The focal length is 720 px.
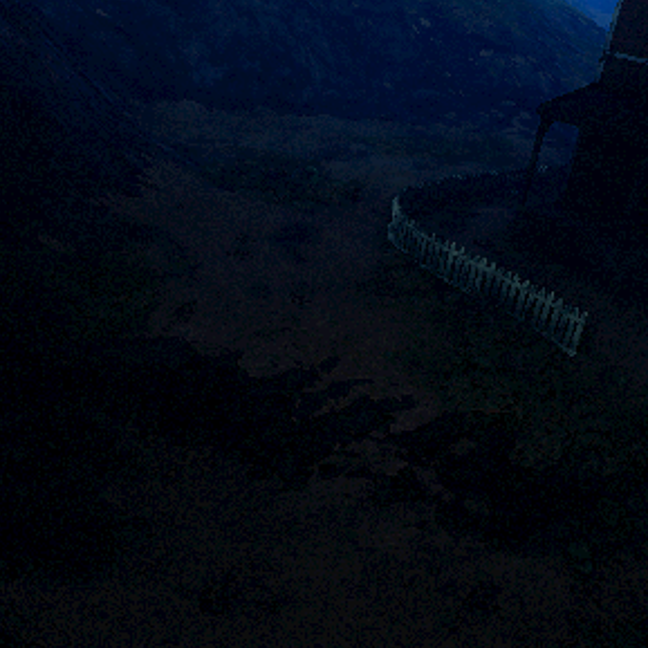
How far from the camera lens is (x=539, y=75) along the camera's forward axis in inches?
1463

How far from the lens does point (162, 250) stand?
17.2m

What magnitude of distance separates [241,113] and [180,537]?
73.9 feet

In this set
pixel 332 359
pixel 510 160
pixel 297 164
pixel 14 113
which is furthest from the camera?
pixel 510 160

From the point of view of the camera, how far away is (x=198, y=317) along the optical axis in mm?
15416

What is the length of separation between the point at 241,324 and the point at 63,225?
15.3 ft

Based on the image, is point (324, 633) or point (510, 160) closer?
point (324, 633)

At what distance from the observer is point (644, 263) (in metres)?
17.8

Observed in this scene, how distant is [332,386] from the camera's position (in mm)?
14006

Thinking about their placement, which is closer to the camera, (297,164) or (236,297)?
(236,297)

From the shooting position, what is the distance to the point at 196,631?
10.2 metres

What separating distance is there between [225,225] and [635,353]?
35.2 feet

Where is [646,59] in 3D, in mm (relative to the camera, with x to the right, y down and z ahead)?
(8333, -6728, 18843)

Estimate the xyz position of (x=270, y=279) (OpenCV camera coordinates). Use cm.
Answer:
(-122, -97, 1689)

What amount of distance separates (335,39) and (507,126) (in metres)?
9.04

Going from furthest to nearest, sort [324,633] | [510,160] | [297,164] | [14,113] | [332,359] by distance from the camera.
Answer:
1. [510,160]
2. [297,164]
3. [14,113]
4. [332,359]
5. [324,633]

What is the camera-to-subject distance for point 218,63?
31678mm

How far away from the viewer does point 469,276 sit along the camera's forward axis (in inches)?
690

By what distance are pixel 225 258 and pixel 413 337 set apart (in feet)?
17.9

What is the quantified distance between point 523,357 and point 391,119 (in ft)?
71.6

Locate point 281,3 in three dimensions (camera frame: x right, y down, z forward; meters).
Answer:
(-1.83, -14.18, 33.90)

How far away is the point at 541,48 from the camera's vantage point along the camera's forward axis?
39814mm

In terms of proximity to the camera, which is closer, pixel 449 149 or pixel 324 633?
pixel 324 633
